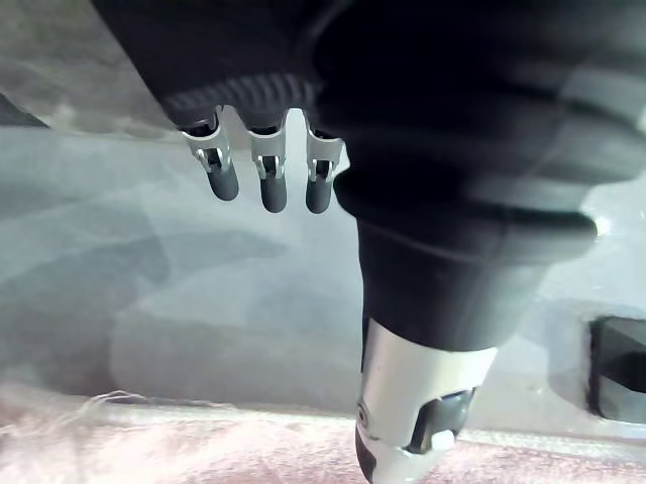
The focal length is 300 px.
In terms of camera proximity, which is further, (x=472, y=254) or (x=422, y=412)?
(x=422, y=412)

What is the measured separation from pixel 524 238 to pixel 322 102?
4.6cm

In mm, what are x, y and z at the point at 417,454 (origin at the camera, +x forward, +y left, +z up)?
(85, -24, -57)

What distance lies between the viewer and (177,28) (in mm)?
65

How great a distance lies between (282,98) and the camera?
8.3 centimetres

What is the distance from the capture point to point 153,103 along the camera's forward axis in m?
0.186

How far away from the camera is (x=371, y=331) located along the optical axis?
0.260 ft

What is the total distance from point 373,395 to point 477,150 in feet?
0.223

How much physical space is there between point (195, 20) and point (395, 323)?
0.078 m

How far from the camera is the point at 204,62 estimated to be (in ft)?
0.243

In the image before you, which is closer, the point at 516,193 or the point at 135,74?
the point at 516,193

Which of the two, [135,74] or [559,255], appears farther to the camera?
[135,74]

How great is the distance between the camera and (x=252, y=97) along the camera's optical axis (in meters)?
0.084

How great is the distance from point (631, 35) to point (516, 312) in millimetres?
49

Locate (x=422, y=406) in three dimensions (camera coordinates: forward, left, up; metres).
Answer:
(0.076, -0.023, -0.039)

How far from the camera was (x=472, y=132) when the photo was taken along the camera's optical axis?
4.6 centimetres

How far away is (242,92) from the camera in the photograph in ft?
0.272

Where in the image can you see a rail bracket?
(618, 381)
